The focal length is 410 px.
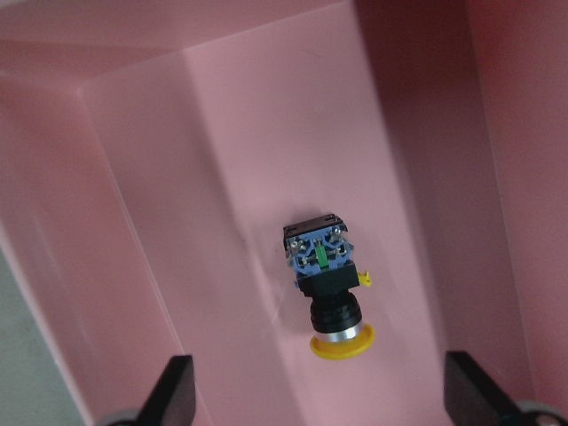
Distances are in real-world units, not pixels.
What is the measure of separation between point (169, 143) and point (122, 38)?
0.213 ft

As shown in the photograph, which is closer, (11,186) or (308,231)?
(11,186)

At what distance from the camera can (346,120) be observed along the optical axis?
240 millimetres

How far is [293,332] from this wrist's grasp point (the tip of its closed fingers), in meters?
0.11

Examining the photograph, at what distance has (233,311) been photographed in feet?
0.85

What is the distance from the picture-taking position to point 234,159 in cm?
23.9

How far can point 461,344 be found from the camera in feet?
0.91

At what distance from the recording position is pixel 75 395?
156 mm

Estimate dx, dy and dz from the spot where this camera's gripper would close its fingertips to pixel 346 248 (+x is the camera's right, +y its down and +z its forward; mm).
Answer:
(22, -39, 67)

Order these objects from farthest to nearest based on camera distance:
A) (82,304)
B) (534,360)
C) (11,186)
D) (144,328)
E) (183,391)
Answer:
(534,360), (144,328), (82,304), (11,186), (183,391)

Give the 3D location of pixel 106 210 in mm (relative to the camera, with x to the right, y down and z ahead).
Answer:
(-95, -2, 220)

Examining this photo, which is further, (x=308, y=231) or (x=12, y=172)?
(x=308, y=231)

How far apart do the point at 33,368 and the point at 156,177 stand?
145 mm

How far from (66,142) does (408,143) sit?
0.609ft

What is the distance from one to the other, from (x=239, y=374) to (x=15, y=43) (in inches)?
8.46

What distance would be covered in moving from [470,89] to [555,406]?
21.7 centimetres

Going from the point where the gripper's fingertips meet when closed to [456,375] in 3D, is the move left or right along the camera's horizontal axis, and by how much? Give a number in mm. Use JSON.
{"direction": "right", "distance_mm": 44}

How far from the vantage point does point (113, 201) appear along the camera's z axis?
231 mm

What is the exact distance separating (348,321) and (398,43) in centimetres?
16.0

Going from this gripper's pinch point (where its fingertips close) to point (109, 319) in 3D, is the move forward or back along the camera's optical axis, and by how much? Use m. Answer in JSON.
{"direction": "forward", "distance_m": 0.032}

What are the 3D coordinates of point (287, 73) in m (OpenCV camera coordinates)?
(0.002, -0.079, 0.232)

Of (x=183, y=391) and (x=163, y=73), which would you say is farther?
(x=163, y=73)

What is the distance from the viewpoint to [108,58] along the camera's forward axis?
0.20m

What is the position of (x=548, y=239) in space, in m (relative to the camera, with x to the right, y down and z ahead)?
(0.148, 0.014, 0.232)

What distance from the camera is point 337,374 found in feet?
0.90

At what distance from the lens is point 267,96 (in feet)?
0.77

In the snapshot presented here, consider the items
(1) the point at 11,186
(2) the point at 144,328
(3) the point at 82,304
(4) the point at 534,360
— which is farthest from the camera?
(4) the point at 534,360
